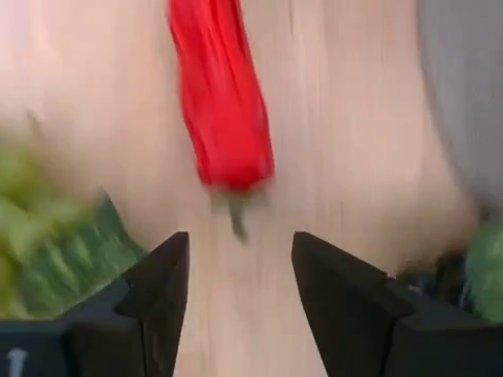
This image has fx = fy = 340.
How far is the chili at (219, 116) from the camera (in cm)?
13.4
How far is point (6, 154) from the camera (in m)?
0.133
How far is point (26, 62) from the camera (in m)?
0.161
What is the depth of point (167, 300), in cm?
7.6
